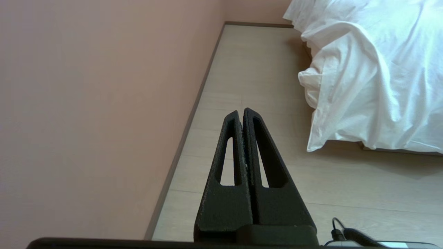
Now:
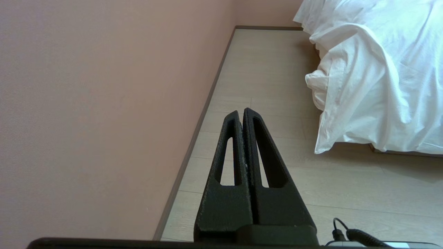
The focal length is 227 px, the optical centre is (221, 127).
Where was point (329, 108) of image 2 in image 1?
[322, 106]
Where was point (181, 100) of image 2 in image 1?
[172, 96]
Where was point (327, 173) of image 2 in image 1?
[318, 171]
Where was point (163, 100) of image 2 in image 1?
[154, 97]
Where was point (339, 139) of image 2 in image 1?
[331, 137]
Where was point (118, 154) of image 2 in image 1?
[107, 153]
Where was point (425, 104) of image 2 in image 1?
[414, 103]
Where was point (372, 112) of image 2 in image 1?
[363, 111]
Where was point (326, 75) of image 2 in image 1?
[320, 73]
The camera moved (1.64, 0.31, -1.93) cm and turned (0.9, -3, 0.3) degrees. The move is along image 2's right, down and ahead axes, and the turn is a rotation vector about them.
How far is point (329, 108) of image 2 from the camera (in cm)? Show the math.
Same point in image 1: (322, 106)
Lens distortion: small
Without the rotation = (322, 106) rotated by (-0.9, 3, -0.3) degrees = (336, 109)
Shift in x = 336 - 329 = 7 px, too small to triangulate
Estimated depth ≈ 85.7 cm
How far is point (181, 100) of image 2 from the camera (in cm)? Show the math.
Same point in image 1: (172, 96)
Lens distortion: small
Without the rotation = (172, 96) rotated by (-0.9, 3, -0.3) degrees = (184, 100)
Shift in x = 184 - 181 = 3 px, too small to triangulate
Estimated depth ≈ 89.9 cm
